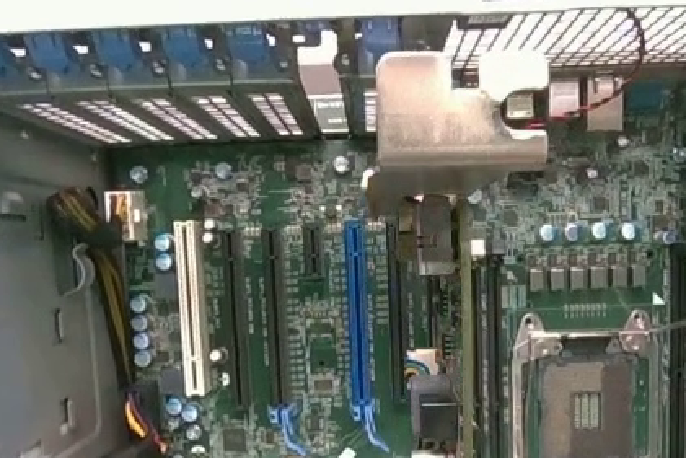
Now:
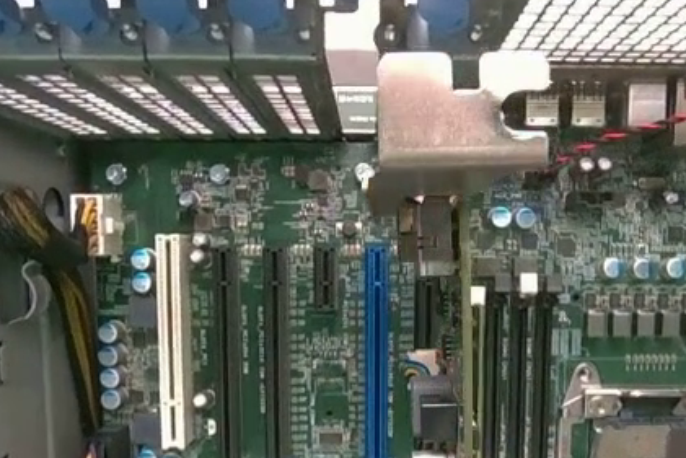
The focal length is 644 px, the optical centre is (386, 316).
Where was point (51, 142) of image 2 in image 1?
[86, 150]
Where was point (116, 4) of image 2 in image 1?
[147, 48]
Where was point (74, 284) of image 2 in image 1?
[110, 264]
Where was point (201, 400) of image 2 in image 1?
[216, 355]
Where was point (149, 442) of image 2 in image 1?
[174, 393]
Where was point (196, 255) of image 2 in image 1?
[207, 237]
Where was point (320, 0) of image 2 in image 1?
[293, 38]
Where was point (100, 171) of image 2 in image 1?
[124, 173]
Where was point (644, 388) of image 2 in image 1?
[579, 331]
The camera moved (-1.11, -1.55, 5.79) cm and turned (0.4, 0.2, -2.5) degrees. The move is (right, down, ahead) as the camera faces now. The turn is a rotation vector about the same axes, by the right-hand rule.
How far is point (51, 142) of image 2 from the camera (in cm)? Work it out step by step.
Match in image 1: (86, 150)
Lens distortion: small
Without the rotation = (86, 150) rotated by (-0.4, -0.2, 2.5) degrees = (91, 142)
Disparity in x = 91 - 51 = 40 px
Pixels from centre = 91 - 386 = -295 px
Depth = (focal length × move right - pixels from centre × move ahead) / disparity = (644 × (-1.11) - (-295) × 5.79) / 40 = (-714.84 - (-1708.05)) / 40 = 993.21 / 40 = 24.8 cm
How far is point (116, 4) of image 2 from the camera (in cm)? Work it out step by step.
Match in image 1: (147, 48)
Lens distortion: small
Without the rotation = (147, 48) rotated by (-0.4, -0.2, 2.5) degrees = (157, 43)
Disparity in x = 157 - 116 = 41 px
Pixels from centre = 157 - 386 = -229 px
Depth = (focal length × move right - pixels from centre × move ahead) / disparity = (644 × (-1.11) - (-229) × 5.79) / 41 = (-714.84 - (-1325.91)) / 41 = 611.07 / 41 = 14.9 cm
